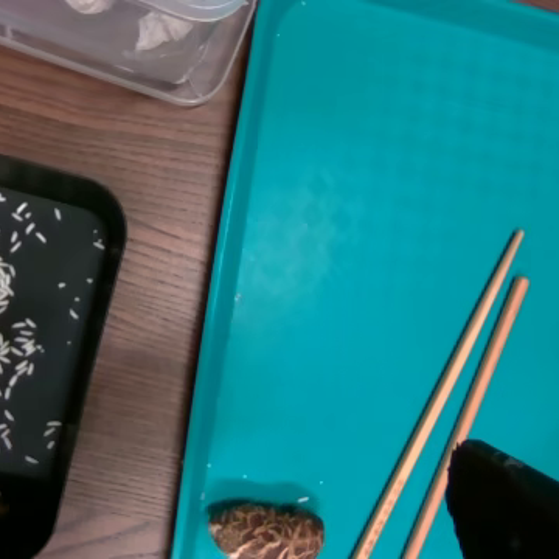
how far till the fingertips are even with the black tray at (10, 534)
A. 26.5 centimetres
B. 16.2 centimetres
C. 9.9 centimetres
C
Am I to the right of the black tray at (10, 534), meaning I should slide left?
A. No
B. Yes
B
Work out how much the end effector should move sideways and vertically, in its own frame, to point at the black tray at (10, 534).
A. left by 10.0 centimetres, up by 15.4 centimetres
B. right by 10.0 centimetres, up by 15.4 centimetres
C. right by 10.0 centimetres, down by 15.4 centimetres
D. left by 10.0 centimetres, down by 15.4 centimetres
D
